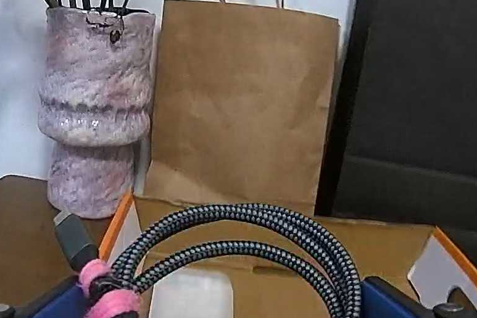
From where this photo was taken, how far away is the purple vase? 45.7 centimetres
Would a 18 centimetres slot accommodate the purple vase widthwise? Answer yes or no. Yes
